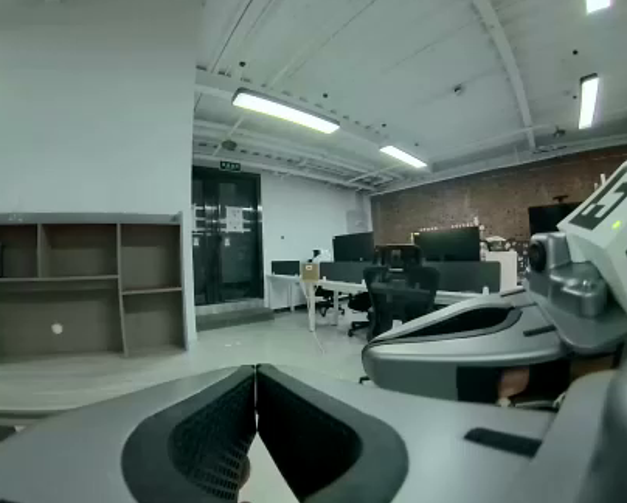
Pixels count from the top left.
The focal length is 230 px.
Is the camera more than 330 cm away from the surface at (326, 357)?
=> No
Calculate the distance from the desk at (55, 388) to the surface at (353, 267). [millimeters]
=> 2660 mm
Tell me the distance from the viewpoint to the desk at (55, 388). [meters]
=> 0.360 m
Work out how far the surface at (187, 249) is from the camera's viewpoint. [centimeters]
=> 96.7 cm
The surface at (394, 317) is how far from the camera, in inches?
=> 63.9 in
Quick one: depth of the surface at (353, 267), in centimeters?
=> 273.4 cm
